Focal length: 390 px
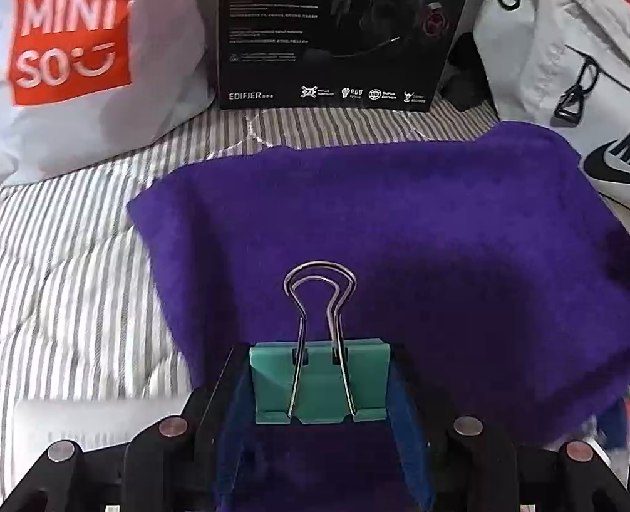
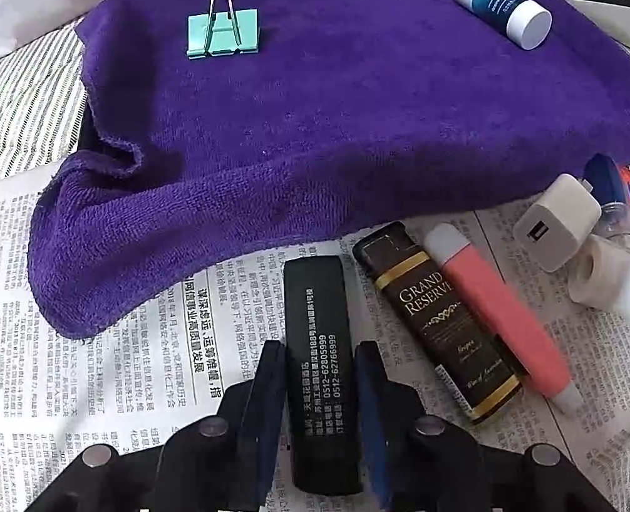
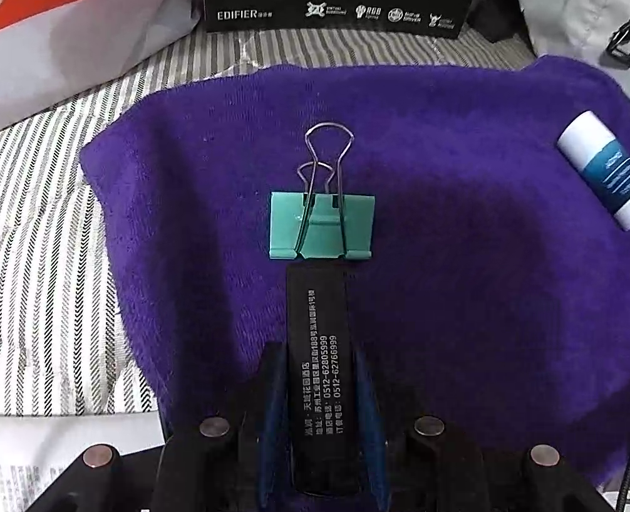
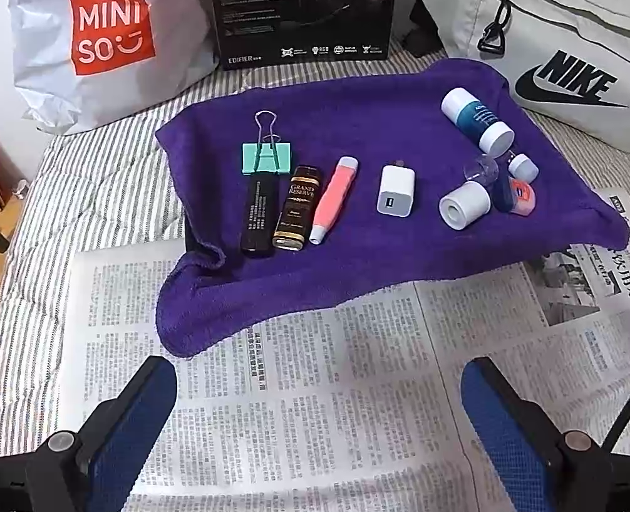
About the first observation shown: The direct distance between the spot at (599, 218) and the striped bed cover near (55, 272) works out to 16.5 inches.
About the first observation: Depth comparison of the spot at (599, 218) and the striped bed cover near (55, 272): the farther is the spot at (599, 218).
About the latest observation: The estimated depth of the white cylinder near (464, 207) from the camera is 10.8 inches.
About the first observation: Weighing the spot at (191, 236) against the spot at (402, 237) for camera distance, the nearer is the spot at (191, 236).
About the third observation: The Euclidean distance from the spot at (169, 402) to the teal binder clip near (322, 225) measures 3.4 inches.
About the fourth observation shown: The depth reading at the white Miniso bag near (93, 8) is 10.2 inches.
